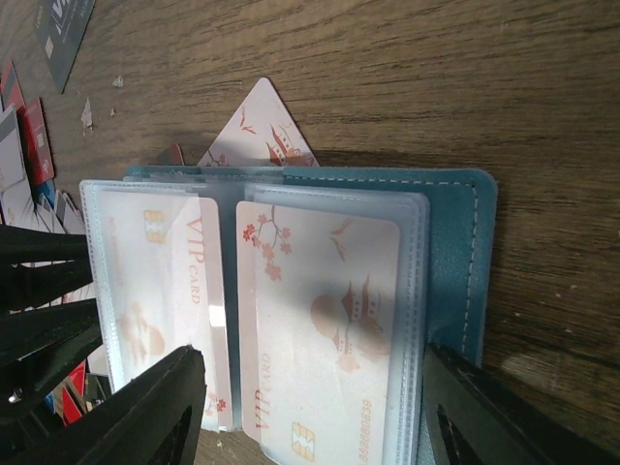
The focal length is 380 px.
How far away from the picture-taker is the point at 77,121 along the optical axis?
217mm

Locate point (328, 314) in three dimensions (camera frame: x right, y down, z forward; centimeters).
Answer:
(0.6, 2.3, 10.4)

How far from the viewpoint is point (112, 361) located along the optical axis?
0.532ft

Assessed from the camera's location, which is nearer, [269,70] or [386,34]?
[386,34]

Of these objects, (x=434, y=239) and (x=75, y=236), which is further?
(x=75, y=236)

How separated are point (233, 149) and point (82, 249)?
9.6 centimetres

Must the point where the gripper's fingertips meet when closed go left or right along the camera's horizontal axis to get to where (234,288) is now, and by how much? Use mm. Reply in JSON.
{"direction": "left", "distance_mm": 26}

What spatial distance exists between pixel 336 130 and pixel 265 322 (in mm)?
62

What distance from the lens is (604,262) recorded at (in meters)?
0.07

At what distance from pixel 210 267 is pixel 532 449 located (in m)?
0.10

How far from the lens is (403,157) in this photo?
0.10 metres

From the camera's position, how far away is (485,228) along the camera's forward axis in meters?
0.08

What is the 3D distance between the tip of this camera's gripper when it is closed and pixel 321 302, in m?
0.02

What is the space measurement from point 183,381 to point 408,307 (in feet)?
0.18

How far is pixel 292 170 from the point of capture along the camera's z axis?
11.6cm

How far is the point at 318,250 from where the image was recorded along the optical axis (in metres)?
0.10

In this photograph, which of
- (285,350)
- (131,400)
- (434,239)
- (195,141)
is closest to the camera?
(131,400)

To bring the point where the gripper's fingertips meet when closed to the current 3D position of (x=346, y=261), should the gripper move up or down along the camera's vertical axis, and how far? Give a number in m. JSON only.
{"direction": "up", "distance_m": 0.027}

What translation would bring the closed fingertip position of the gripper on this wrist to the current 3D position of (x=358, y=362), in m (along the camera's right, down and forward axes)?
(0.012, 0.001, 0.006)

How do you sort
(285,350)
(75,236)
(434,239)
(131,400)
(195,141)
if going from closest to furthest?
(131,400) → (434,239) → (285,350) → (195,141) → (75,236)

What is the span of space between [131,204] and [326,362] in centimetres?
9.2

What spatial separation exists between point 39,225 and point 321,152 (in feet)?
0.87

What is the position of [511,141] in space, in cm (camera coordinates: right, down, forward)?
(4.4, -1.9, 8.0)

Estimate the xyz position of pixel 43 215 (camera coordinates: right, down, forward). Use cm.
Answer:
(-19.4, -1.2, 27.4)

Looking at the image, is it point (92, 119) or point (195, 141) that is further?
point (92, 119)

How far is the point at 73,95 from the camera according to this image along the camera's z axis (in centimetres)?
21.6

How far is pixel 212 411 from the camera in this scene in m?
0.14
